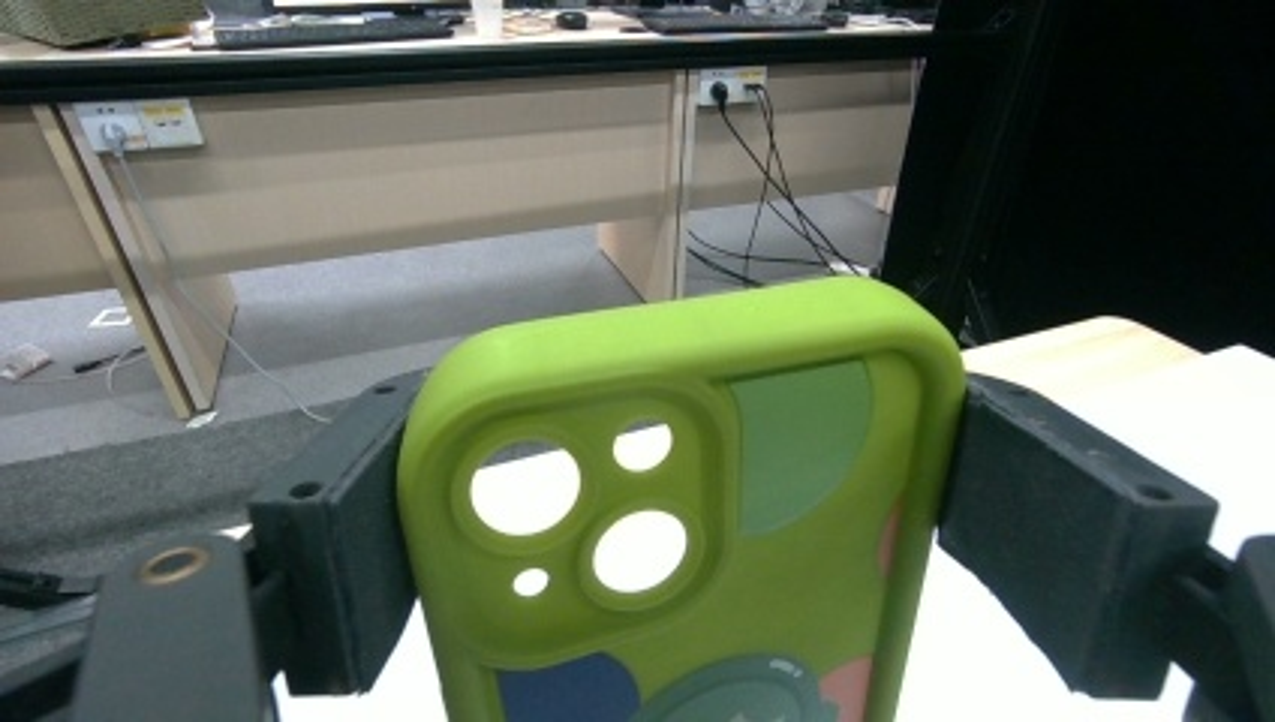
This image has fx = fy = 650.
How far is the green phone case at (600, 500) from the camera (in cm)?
8.8
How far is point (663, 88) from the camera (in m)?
1.49
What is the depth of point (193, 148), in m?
1.24
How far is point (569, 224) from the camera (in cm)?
162.6
